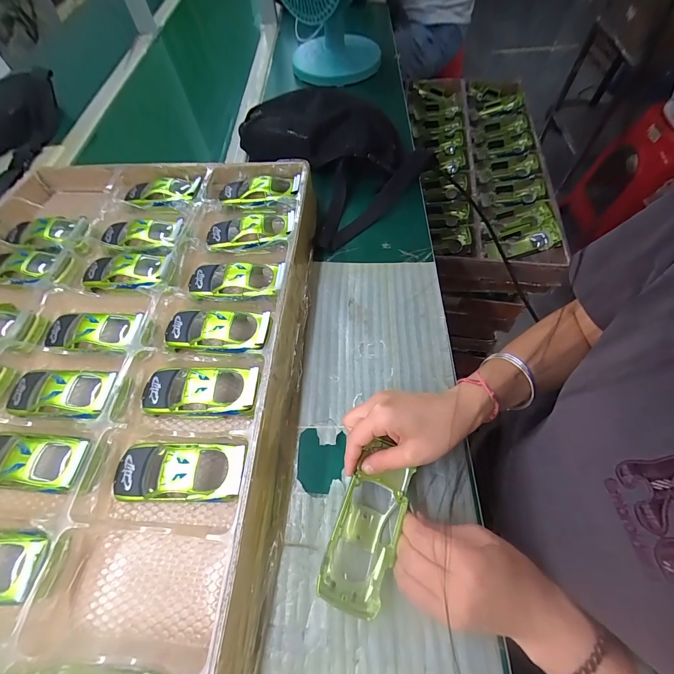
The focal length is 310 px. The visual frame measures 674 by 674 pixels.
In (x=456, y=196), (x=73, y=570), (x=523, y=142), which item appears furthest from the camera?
(x=523, y=142)

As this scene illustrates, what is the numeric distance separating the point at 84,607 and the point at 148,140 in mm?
1515

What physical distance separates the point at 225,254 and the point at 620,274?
1.419 feet

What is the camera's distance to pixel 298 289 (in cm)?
40.2

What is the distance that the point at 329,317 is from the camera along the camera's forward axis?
40.4cm

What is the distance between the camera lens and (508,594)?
8.46 inches

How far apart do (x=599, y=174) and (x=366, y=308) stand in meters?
1.524

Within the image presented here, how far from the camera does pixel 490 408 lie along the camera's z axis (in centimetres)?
28.7

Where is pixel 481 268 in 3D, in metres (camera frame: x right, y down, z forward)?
(0.261, -0.124, 0.566)

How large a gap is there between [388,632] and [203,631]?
0.149m

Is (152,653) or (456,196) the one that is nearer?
(152,653)

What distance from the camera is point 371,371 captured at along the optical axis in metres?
0.362

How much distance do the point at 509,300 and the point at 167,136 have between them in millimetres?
1361

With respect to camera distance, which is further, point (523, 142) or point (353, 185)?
point (523, 142)

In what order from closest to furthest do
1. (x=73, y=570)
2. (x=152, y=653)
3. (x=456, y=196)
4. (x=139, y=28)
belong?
(x=152, y=653)
(x=73, y=570)
(x=456, y=196)
(x=139, y=28)

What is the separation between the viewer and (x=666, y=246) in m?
0.236

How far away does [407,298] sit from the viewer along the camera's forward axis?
0.413 metres

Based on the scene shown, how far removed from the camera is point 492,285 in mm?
599

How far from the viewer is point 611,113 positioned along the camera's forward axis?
3.797ft

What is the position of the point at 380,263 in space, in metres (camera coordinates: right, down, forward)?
(0.061, -0.103, 0.438)

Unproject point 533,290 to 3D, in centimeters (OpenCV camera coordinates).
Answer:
(37.4, -8.9, 59.7)

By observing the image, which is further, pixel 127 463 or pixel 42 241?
pixel 42 241

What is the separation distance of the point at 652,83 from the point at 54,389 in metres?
1.862
